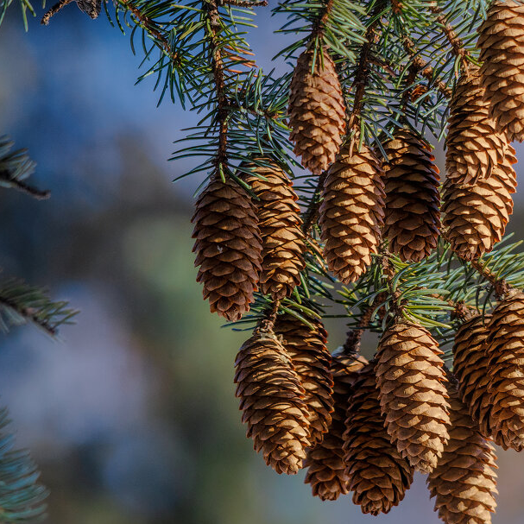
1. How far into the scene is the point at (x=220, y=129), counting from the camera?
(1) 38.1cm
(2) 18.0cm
1
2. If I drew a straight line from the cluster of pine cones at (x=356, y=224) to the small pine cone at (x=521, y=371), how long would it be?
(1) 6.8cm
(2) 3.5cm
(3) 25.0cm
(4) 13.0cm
1
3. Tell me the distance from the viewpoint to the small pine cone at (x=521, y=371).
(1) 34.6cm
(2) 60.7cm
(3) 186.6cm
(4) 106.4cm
1
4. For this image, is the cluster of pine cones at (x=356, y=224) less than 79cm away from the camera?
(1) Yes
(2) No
1
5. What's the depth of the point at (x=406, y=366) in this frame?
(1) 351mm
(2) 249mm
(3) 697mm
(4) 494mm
1
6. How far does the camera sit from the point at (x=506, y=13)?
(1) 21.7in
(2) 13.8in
2
